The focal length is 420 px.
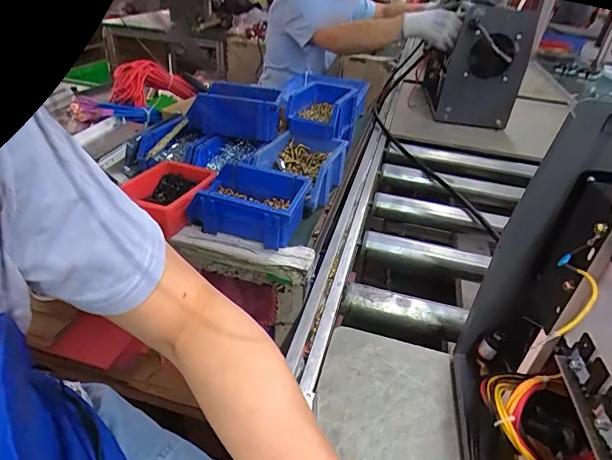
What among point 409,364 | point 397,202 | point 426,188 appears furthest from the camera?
point 426,188

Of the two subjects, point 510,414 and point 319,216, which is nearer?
point 510,414

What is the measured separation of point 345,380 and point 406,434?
8.1 centimetres

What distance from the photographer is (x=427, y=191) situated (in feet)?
2.944

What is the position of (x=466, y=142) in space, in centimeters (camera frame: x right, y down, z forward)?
(40.4, -21.9, 104.9)

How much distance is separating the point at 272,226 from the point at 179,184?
0.207 meters

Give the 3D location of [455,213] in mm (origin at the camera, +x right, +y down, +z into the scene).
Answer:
(293, -33, 811)

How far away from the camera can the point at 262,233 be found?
23.17 inches

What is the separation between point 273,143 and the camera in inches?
30.02

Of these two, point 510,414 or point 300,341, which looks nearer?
point 510,414

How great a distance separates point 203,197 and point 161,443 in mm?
302

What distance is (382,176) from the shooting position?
96.8cm

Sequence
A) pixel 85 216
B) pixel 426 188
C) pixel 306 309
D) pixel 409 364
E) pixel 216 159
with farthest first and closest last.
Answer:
pixel 426 188, pixel 216 159, pixel 306 309, pixel 409 364, pixel 85 216

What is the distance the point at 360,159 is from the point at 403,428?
2.037ft

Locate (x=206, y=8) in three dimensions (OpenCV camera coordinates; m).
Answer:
(-0.536, -1.191, 2.236)

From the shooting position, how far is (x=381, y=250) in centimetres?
71.3

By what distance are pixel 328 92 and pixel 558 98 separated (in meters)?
0.987

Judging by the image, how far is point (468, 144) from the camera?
3.420 ft

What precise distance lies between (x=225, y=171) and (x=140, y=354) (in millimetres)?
461

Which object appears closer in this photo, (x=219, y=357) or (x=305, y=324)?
(x=219, y=357)

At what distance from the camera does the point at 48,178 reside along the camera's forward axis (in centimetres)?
23.0

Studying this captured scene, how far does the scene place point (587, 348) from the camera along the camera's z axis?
11.88 inches

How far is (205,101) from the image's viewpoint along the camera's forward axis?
731 mm
